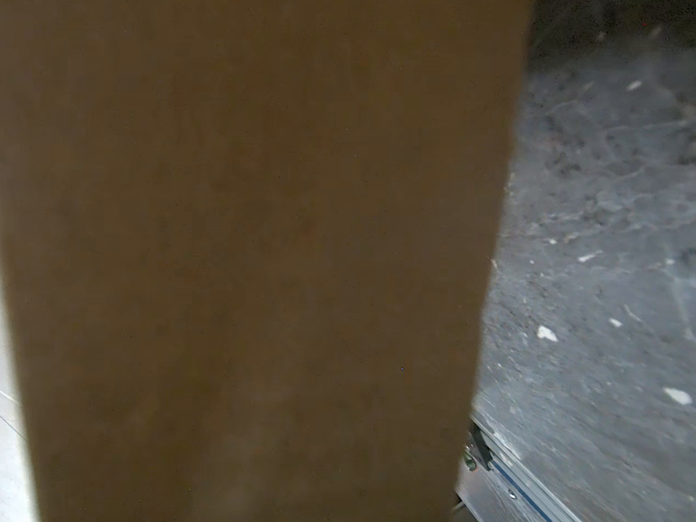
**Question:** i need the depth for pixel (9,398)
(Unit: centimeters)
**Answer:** 58.7cm

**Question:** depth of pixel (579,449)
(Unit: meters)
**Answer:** 0.242m

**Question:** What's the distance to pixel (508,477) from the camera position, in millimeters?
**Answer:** 418mm

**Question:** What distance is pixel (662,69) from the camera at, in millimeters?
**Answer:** 96mm

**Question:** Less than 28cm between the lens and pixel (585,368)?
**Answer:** yes

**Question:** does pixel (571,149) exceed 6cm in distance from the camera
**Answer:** yes

